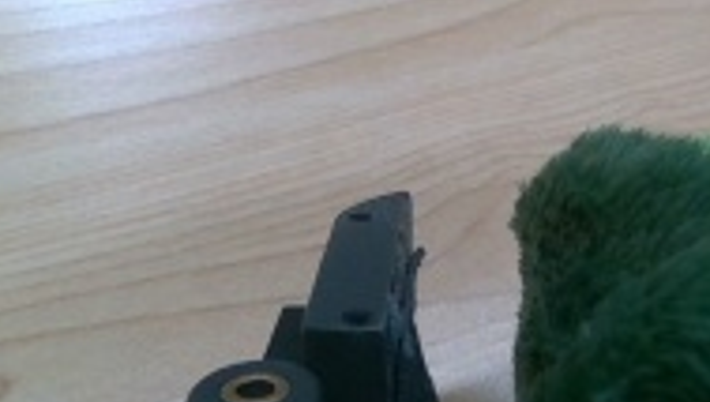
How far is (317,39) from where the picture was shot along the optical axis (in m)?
0.191

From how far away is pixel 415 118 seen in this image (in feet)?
0.599

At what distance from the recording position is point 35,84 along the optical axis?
0.168 m

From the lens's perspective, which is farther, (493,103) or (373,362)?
(493,103)

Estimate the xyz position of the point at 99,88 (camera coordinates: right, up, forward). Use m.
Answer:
(-0.051, 0.023, 0.171)

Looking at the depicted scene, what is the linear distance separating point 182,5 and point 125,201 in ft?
0.179

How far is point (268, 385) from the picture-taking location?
0.075 m

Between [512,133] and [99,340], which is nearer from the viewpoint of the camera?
[99,340]

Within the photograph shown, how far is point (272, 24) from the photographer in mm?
191

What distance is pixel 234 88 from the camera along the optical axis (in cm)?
17.8

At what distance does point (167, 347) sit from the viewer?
0.463 ft

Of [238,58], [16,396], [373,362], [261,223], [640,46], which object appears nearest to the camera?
[373,362]

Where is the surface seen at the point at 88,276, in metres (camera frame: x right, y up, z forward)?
(-0.046, -0.013, 0.146)

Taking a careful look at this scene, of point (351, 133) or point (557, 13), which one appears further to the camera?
point (557, 13)

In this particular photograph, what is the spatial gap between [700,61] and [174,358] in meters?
0.158

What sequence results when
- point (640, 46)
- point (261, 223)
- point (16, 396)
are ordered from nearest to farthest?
point (16, 396)
point (261, 223)
point (640, 46)

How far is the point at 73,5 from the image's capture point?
0.183m

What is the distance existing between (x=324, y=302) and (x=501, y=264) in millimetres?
86

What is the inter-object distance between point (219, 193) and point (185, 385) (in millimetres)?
40

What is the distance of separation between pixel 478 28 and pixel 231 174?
0.078 metres

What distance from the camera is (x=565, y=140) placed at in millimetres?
187

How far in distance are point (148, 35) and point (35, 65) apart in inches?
0.94

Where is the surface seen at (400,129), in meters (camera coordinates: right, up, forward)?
(0.010, 0.016, 0.180)
